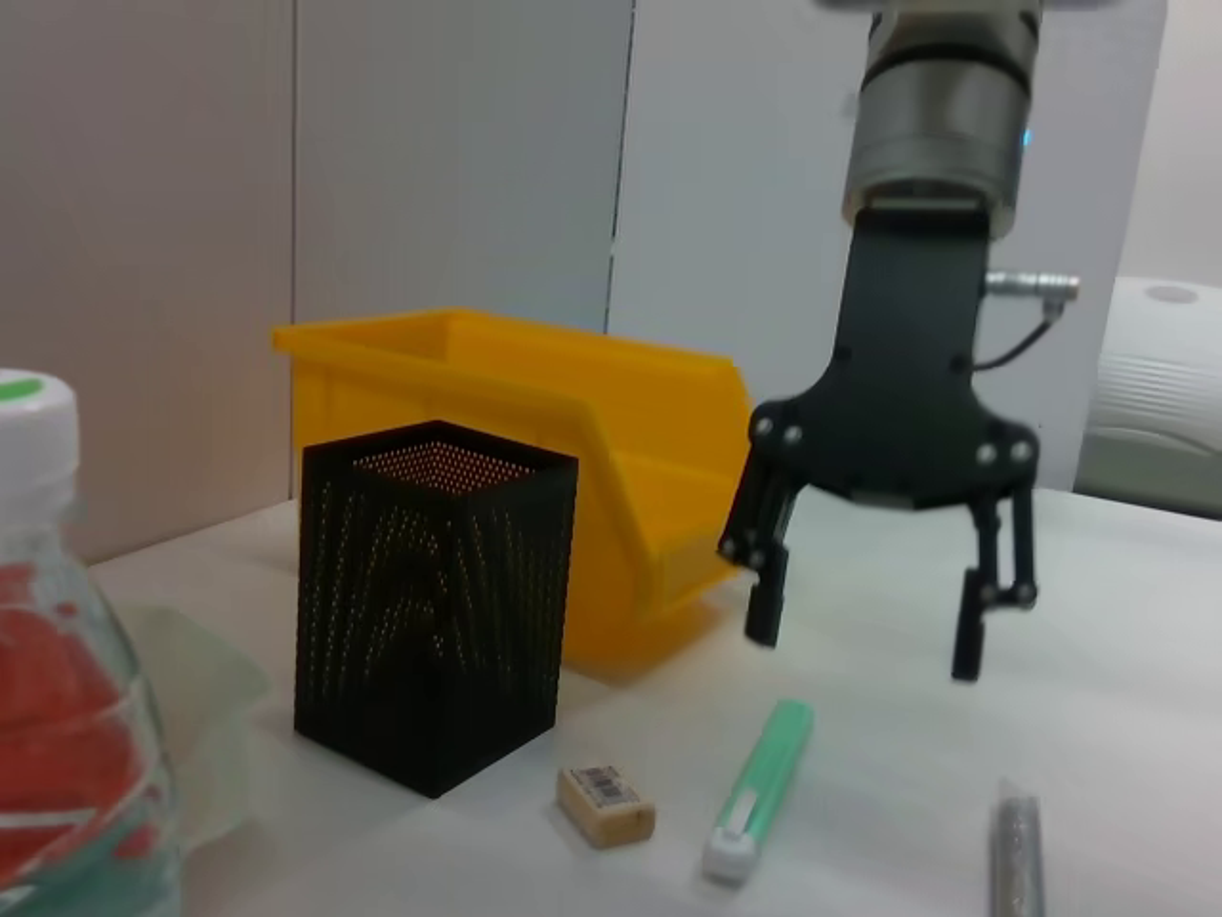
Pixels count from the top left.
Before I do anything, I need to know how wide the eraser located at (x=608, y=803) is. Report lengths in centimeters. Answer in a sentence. For the eraser located at (x=608, y=803), the width is 2 cm.
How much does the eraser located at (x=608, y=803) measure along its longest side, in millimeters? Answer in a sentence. Taking its longest dimension, the eraser located at (x=608, y=803) measures about 35 mm.
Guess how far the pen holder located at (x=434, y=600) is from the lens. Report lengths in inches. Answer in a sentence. The pen holder located at (x=434, y=600) is at a depth of 15 in.
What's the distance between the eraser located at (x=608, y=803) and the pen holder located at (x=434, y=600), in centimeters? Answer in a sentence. The 3D distance between the eraser located at (x=608, y=803) and the pen holder located at (x=434, y=600) comes to 9 cm.
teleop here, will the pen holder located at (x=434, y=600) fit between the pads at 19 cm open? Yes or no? Yes
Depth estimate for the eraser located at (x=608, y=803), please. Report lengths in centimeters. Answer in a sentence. The eraser located at (x=608, y=803) lies at roughly 39 cm from the camera.
